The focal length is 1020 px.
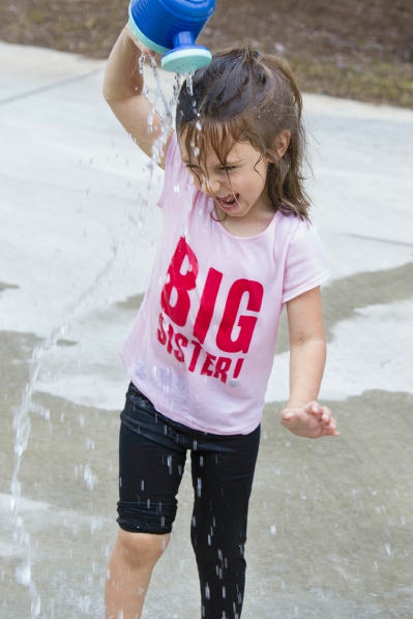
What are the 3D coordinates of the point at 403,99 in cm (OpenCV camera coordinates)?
(123, -131, 632)

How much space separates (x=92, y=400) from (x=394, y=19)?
22.4ft

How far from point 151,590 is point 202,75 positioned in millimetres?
1162

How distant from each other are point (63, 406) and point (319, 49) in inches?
210

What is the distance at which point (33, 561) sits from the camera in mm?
2341

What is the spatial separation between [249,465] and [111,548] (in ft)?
2.03

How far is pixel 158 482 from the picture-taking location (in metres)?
1.87

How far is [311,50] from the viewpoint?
756cm

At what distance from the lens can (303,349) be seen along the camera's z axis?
6.07 ft

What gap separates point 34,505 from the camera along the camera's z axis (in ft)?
8.30

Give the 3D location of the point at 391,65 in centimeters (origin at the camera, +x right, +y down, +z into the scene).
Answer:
(134, -176, 732)

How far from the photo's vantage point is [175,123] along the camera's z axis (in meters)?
1.82

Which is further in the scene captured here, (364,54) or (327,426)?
(364,54)

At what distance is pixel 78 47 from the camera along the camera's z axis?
698cm

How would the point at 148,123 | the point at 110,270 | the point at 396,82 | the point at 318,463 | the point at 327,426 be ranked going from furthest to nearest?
the point at 396,82
the point at 110,270
the point at 318,463
the point at 148,123
the point at 327,426

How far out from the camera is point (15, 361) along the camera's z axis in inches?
125

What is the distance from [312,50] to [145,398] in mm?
6082

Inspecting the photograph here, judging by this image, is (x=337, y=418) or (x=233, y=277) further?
(x=337, y=418)

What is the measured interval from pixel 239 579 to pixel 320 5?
783 cm

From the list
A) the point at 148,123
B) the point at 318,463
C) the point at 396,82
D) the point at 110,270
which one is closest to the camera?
the point at 148,123

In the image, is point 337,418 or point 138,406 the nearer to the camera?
point 138,406

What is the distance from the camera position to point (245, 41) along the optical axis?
187 cm

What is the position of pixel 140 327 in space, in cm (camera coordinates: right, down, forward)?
(-13, 4, 200)
